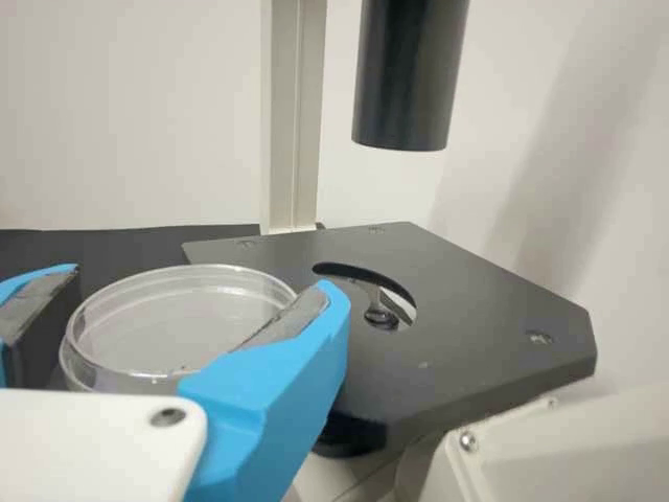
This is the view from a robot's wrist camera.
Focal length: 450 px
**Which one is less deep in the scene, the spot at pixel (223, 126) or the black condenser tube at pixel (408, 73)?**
The black condenser tube at pixel (408, 73) is closer.

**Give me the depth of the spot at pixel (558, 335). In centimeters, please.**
It's 22.5 cm away.

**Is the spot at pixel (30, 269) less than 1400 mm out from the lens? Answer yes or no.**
Yes.

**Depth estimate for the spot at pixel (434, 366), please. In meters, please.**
That's 0.194 m.

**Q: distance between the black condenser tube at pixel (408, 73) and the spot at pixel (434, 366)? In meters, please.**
About 0.133 m, straight-line.

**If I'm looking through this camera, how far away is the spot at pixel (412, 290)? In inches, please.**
It's 10.4 in away.

